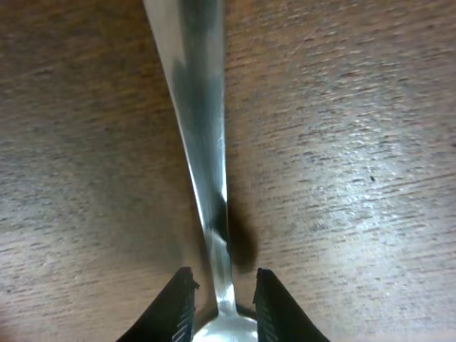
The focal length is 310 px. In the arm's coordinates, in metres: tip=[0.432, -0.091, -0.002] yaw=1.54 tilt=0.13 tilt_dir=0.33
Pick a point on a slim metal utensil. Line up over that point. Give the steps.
Slim metal utensil: pixel (186, 20)
Going straight down, the gripper lands at: (222, 270)
Gap right in the picture ≈ -0.007 m
Gap up in the picture ≈ 0.073 m
Picture right, in the arm's axes = (cos(yaw), sin(yaw)) = (cos(1.54), sin(1.54)) = (0.031, 1.000)
Picture up, in the arm's axes = (-sin(yaw), cos(yaw)) = (-1.000, 0.031)
Move = gap right * picture right + gap up * picture up = -0.007 * (0.031, 1.000) + 0.073 * (-1.000, 0.031) = (-0.073, -0.005) m
Target = tip + move = (0.432, -0.091) + (-0.073, -0.005) = (0.359, -0.096) m
Distance to move = sqrt((-0.073)^2 + (-0.005)^2) = 0.073 m
Already lined up (within 0.02 m)? 0.073 >= 0.02, so no
